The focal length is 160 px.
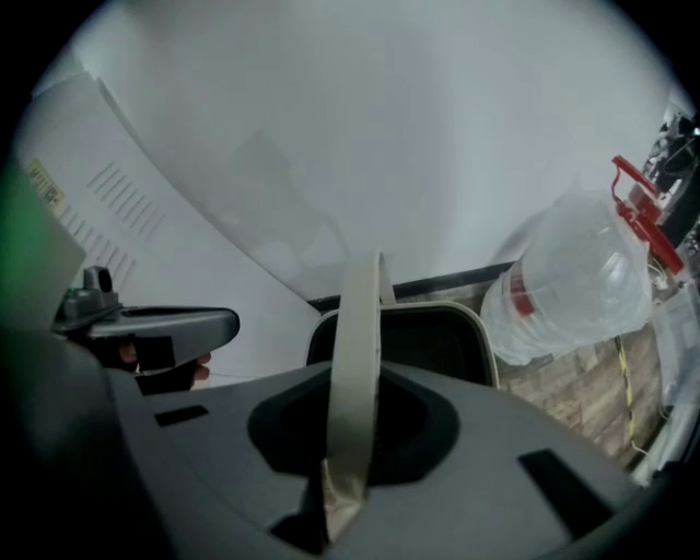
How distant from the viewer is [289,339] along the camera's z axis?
41.4cm

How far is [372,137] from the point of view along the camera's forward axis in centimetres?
16.5

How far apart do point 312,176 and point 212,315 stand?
0.207 meters

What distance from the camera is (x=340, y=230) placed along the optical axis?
300 millimetres

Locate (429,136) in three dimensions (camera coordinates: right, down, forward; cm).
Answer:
(9.7, -18.5, 16.1)

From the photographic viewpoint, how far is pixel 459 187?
22.6 centimetres

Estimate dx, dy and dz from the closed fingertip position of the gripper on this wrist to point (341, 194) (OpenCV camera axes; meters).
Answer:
(-0.012, -0.184, 0.129)

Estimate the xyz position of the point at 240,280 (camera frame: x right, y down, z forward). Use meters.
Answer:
(-0.227, 0.002, 0.291)

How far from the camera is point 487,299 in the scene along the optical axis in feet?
1.379

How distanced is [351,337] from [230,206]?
0.285m

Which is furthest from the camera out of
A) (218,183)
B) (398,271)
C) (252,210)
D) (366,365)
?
(398,271)

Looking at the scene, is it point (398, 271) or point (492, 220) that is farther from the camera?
point (398, 271)

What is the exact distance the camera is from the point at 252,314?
0.308m

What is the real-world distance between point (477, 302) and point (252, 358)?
67.4 centimetres

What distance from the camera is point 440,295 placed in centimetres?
54.4

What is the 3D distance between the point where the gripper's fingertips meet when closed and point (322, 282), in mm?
364

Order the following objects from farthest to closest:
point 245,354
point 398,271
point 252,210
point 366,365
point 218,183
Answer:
point 398,271, point 245,354, point 252,210, point 218,183, point 366,365

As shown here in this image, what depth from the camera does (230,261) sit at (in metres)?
0.271

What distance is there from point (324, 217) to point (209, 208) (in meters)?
0.200

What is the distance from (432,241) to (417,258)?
0.064m

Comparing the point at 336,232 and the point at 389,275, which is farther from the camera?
the point at 389,275

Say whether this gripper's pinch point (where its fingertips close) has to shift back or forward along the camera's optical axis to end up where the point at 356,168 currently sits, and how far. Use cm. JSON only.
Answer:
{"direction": "forward", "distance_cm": 9.5}

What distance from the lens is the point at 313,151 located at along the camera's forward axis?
0.175 m

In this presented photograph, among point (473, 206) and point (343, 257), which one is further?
point (343, 257)

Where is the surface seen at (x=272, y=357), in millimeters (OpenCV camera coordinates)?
(-189, 181, 341)

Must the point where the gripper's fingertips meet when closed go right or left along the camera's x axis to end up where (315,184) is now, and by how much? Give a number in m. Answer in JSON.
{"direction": "left", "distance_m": 0.049}

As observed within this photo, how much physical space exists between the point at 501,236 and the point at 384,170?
352 millimetres
